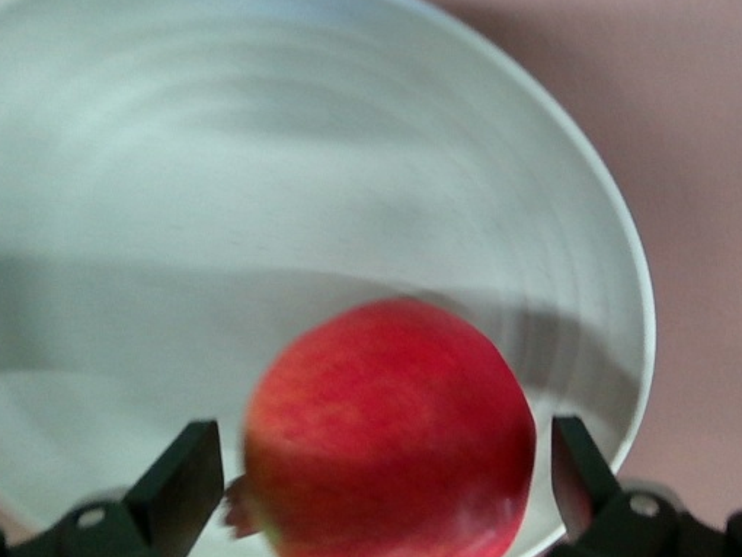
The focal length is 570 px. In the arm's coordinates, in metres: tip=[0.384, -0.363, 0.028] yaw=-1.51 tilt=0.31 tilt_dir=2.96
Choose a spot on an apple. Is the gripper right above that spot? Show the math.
Apple: at (390, 445)
Going straight down, the gripper lands at: (388, 450)
Gap right in the picture: about 0.006 m
Gap up in the picture: about 0.029 m
Picture right, in the arm's axes = (cos(yaw), sin(yaw)) = (cos(-1.51), sin(-1.51)) = (0.061, -0.998)
Picture up, in the arm's axes = (-sin(yaw), cos(yaw)) = (0.998, 0.061)
Move = gap right * picture right + gap up * picture up = 0.006 * (0.061, -0.998) + 0.029 * (0.998, 0.061) = (0.029, -0.004) m
New position = tip + move = (0.384, -0.363) + (0.029, -0.004) = (0.413, -0.367) m
Distance to move = sqrt(0.029^2 + (-0.004)^2) = 0.029 m
Lined up (within 0.02 m)? 0.029 >= 0.02, so no
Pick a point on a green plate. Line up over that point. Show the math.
Green plate: at (130, 154)
Going straight down, the gripper lands at: (388, 450)
Gap right in the picture: about -0.076 m
Gap up in the picture: about 0.080 m
Picture right, in the arm's axes = (cos(yaw), sin(yaw)) = (cos(-1.51), sin(-1.51)) = (0.061, -0.998)
Picture up, in the arm's axes = (-sin(yaw), cos(yaw)) = (0.998, 0.061)
Move = gap right * picture right + gap up * picture up = -0.076 * (0.061, -0.998) + 0.080 * (0.998, 0.061) = (0.075, 0.081) m
New position = tip + move = (0.384, -0.363) + (0.075, 0.081) = (0.459, -0.282) m
Distance to move = sqrt(0.075^2 + 0.081^2) = 0.110 m
Lined up before moving (within 0.02 m)? 0.110 >= 0.02, so no
